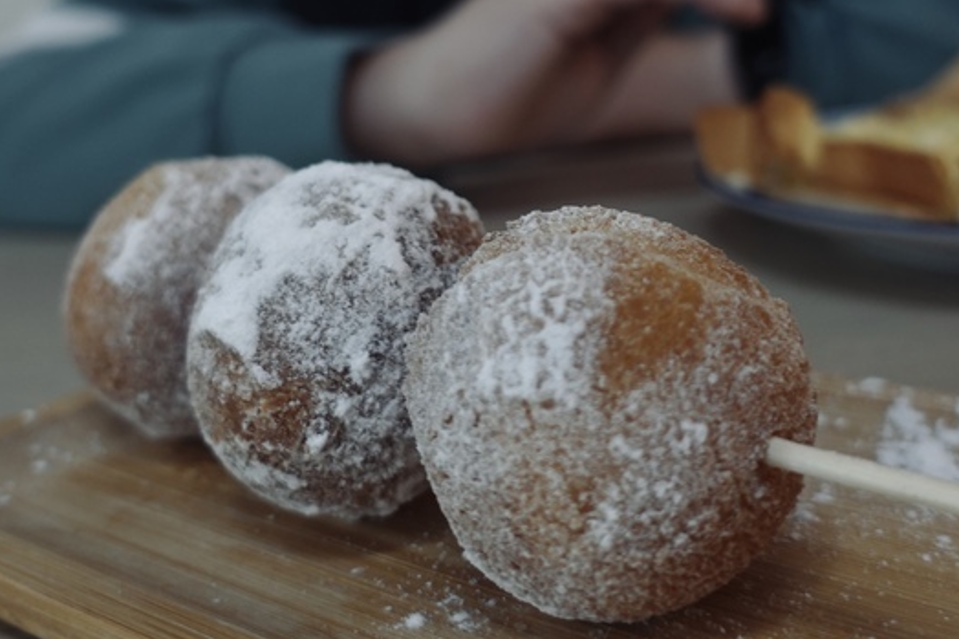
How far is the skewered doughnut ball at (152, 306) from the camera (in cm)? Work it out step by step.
Edges: (246, 157), (148, 437)
Real span ~ 4.2 cm
Span in pixels = sqrt((246 - 148)**2 + (437 - 157)**2) = 297 px
Focal length ~ 1530 px
Depth = focal length * real span / span in pixels = 1530 * 4.2 / 297 = 21.6 cm
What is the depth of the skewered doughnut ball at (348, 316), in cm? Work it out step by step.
Edges: (335, 162), (335, 520)
Real span ~ 4.5 cm
Span in pixels = 520 - 162 = 358 px
Depth = focal length * real span / span in pixels = 1530 * 4.5 / 358 = 19.2 cm
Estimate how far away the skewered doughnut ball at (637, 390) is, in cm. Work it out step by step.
Edges: (608, 208), (608, 624)
Real span ~ 4.6 cm
Span in pixels = 624 - 208 = 416 px
Depth = focal length * real span / span in pixels = 1530 * 4.6 / 416 = 16.9 cm
